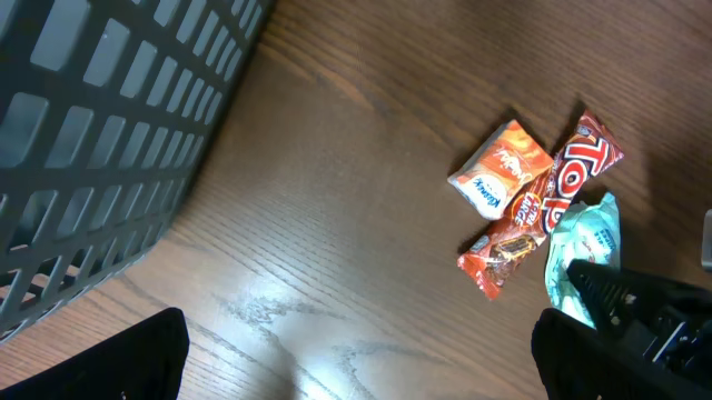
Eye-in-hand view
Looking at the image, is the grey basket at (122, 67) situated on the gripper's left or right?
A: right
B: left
B
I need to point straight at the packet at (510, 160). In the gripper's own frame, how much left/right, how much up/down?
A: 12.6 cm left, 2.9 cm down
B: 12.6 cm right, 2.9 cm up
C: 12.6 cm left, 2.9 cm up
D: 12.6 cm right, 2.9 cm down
D
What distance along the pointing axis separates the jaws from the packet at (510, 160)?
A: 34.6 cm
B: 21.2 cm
B
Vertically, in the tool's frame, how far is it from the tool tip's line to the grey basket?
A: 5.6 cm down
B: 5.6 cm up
B
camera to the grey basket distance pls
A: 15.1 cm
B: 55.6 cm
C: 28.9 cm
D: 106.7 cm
A
